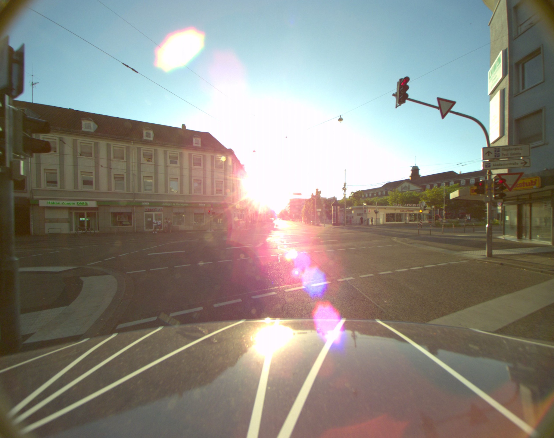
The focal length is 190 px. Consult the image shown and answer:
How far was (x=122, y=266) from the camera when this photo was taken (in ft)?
23.8

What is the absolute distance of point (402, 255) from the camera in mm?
8816

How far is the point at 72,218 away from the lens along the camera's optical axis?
22168 millimetres

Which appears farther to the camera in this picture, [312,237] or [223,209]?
[223,209]

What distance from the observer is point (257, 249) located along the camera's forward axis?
403 inches

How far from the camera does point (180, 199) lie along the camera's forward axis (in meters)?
26.0

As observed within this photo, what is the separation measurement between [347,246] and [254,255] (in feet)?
18.7

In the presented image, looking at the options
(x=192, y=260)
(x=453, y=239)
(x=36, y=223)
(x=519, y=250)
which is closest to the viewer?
(x=192, y=260)

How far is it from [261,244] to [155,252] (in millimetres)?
5731

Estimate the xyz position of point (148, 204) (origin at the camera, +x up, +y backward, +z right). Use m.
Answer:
(2.00, -24.09, -16.07)

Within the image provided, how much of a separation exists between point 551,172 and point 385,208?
35.1 metres

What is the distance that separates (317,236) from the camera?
16.7 meters

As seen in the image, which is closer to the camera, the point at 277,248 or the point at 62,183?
the point at 277,248

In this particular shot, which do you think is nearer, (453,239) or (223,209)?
(453,239)

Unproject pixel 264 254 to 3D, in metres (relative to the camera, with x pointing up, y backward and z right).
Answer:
(-1.52, -8.85, -0.60)

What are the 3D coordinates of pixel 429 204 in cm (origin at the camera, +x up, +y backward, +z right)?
(453, -5303, 4137)

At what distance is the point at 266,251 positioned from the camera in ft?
31.9

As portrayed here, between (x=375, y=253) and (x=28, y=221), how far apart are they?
3627 cm

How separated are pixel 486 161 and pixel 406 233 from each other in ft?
44.2

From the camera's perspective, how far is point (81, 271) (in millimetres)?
6657

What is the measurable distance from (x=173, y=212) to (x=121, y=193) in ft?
19.3

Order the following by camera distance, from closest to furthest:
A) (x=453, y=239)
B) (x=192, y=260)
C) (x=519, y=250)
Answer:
(x=192, y=260)
(x=519, y=250)
(x=453, y=239)

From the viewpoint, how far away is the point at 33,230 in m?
20.2
